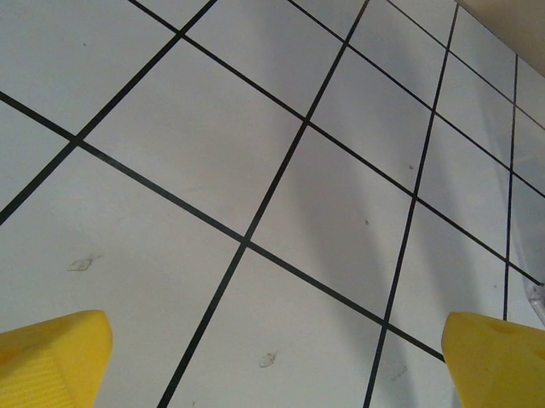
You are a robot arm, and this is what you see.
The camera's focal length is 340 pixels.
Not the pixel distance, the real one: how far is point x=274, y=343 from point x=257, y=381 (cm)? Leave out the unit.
1.9

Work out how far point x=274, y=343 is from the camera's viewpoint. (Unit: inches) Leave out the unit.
6.8

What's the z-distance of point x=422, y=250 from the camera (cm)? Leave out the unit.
23.6

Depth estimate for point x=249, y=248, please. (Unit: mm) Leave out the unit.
184

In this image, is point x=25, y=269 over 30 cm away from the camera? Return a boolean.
false

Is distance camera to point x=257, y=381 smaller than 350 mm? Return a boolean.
true

